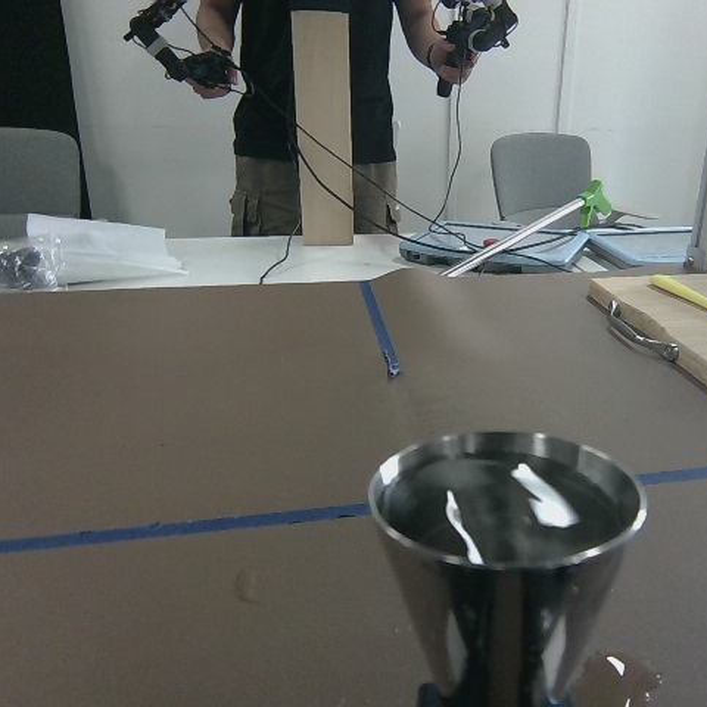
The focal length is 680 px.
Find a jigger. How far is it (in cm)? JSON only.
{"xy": [507, 526], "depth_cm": 19.1}
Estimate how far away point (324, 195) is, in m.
1.252
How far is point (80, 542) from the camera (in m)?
0.313
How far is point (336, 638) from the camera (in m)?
0.263
